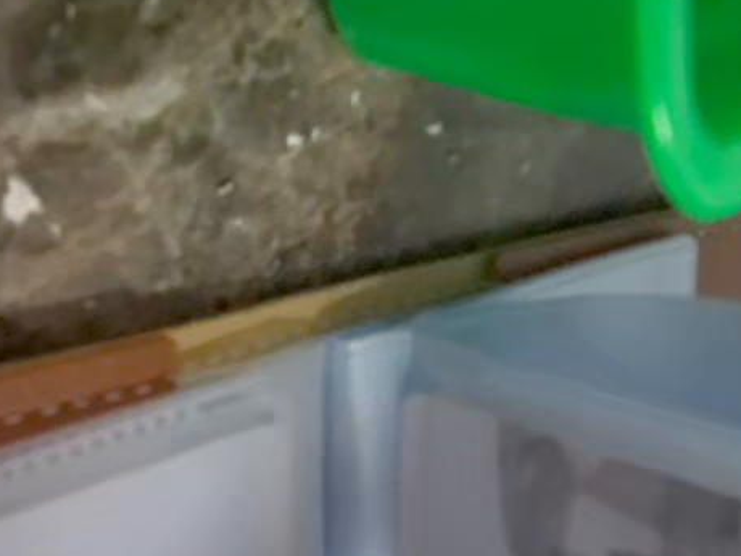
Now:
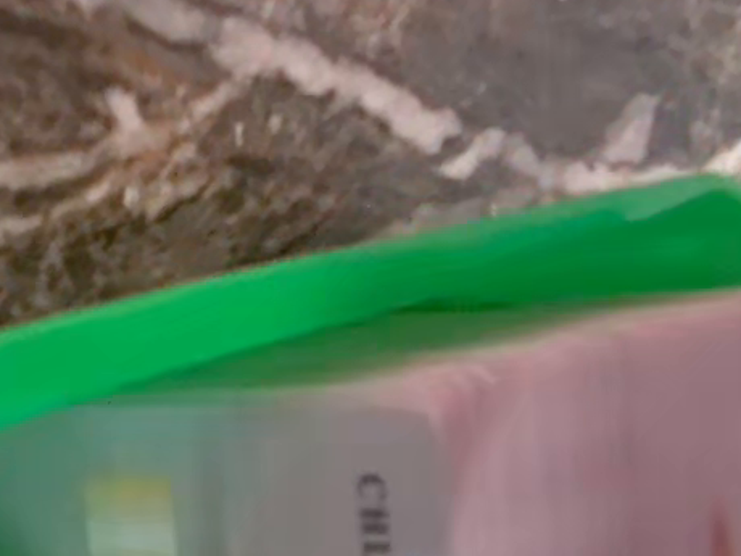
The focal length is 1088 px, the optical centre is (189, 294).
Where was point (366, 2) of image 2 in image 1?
out of view
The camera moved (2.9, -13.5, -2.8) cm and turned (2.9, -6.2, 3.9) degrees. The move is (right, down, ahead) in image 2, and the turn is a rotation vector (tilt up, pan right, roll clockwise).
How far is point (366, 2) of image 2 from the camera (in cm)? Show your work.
In image 1: out of view, so can't triangulate
Estimated depth ≈ 13.3 cm
